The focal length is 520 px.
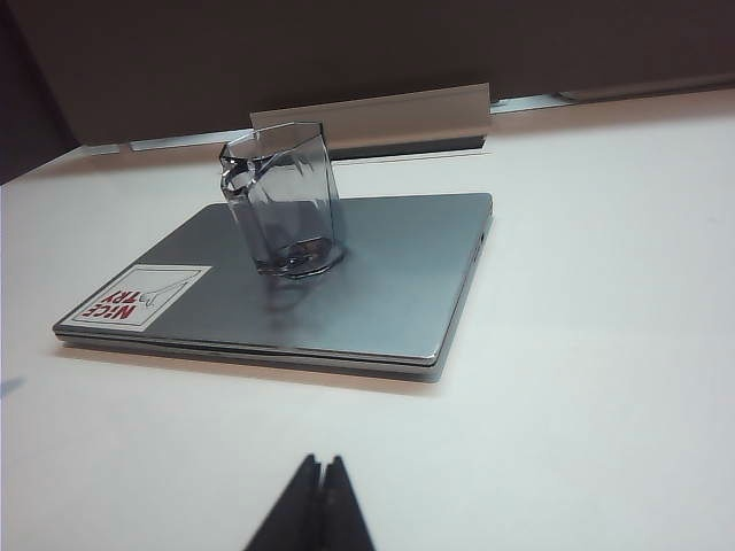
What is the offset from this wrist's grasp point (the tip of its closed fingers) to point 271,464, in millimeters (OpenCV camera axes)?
(-47, 67, 191)

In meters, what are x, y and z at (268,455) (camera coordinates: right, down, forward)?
(-0.059, 0.102, 0.293)

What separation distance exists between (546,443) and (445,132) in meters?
0.54

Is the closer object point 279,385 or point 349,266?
point 279,385

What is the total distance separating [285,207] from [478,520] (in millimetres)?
236

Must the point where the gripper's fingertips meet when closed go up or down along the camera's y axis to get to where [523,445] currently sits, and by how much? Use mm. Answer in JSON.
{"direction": "down", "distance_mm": 50}

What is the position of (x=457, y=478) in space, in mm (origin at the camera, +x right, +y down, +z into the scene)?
(41, 100, 256)

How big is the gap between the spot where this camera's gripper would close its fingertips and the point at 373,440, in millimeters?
199

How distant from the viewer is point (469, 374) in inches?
12.40

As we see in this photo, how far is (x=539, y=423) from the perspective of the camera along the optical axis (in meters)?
0.28

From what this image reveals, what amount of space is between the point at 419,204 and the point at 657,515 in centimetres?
31.9

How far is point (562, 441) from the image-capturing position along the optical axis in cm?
26.3

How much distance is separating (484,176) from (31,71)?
84.8 centimetres

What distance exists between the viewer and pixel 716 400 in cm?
26.5

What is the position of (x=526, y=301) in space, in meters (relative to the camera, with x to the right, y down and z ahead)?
(0.106, 0.019, 0.364)

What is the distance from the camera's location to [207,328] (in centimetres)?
37.9

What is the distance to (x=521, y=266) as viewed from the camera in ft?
1.32

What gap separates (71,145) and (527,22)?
0.91 metres

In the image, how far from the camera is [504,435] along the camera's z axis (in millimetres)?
272

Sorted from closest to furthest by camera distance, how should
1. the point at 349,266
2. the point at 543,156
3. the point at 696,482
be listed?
the point at 696,482 < the point at 349,266 < the point at 543,156

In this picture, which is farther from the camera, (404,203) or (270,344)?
(404,203)

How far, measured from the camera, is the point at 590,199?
18.51 inches

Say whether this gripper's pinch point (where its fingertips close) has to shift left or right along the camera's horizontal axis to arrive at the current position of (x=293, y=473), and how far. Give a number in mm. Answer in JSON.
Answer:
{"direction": "left", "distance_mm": 34}

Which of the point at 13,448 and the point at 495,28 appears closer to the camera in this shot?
the point at 13,448

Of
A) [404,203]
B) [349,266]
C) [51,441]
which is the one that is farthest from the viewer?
[404,203]

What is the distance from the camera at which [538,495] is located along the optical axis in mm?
241

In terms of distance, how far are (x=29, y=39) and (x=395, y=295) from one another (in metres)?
0.90
